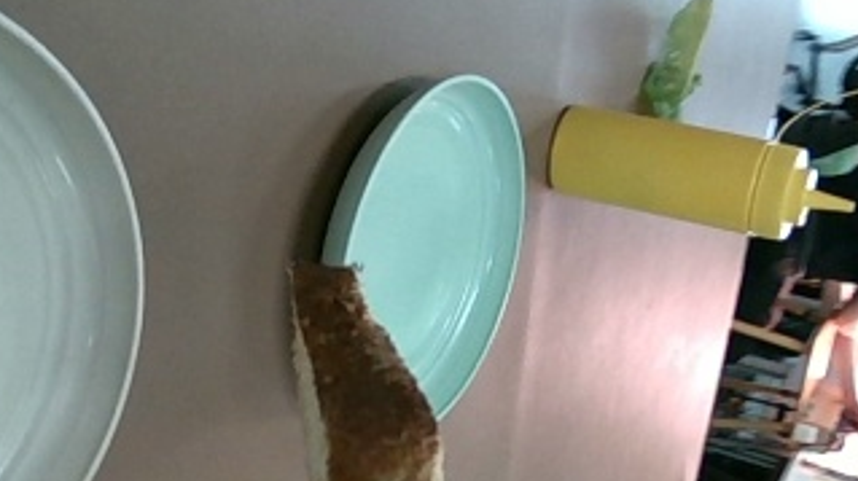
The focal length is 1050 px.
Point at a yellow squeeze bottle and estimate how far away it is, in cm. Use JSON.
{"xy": [676, 165], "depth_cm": 66.8}
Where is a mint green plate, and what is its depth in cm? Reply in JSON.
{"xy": [437, 237], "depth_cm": 59.5}
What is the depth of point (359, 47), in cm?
48.6
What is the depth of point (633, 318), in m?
1.05
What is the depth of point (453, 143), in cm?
56.9
